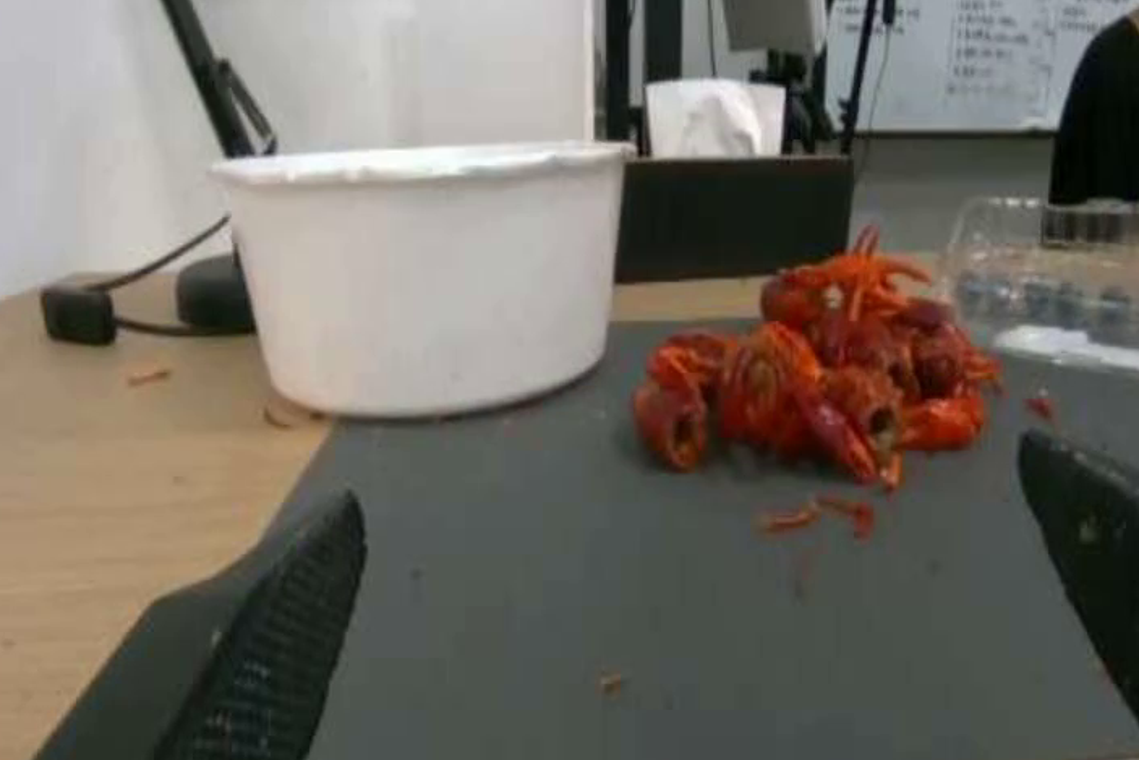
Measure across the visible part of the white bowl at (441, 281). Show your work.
True size ≈ 18.2 cm
Endpoints: (250, 289), (612, 274)
Size in pixels = √((612 − 250)² + (289 − 274)²) = 362 px
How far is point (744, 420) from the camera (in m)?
0.328
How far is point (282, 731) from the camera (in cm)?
9.5
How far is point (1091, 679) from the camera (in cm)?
20.8
